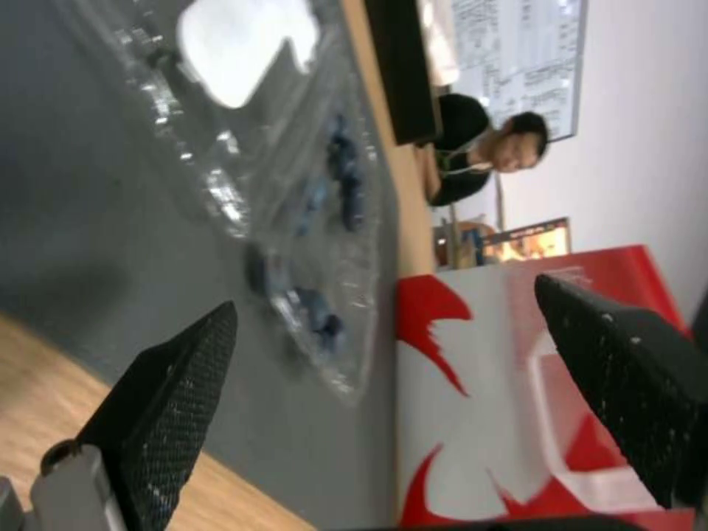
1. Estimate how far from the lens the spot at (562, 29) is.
Somewhere near 2.287 m.
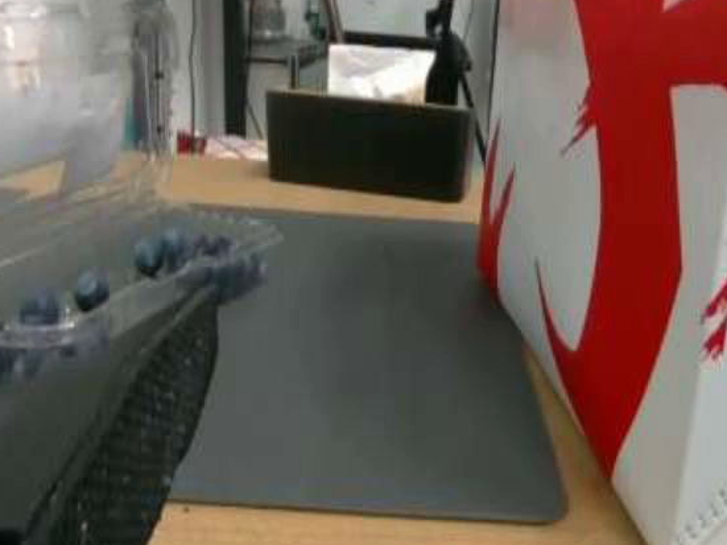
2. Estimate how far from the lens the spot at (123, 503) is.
Somewhere near 0.090 m.
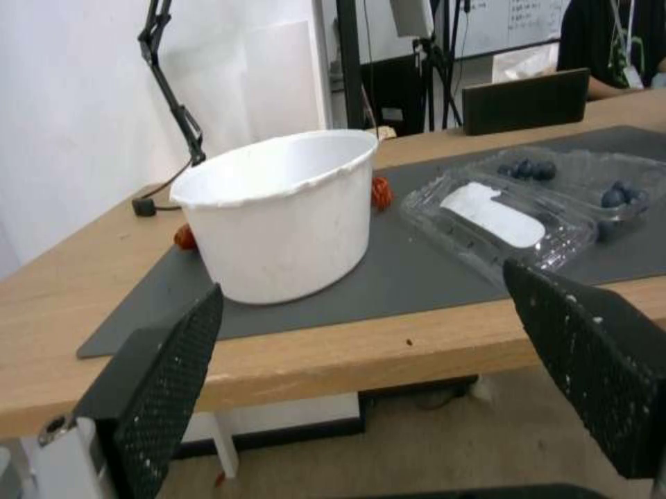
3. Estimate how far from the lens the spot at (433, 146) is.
Somewhere near 0.720 m.
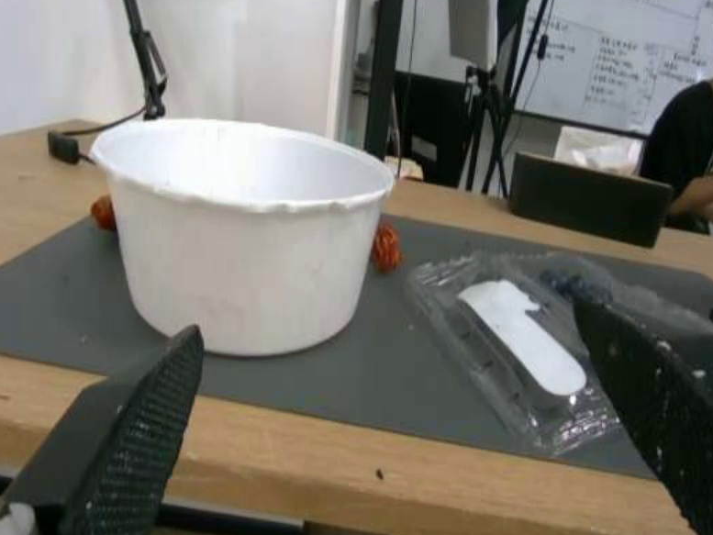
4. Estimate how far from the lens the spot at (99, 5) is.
Somewhere near 0.764 m.
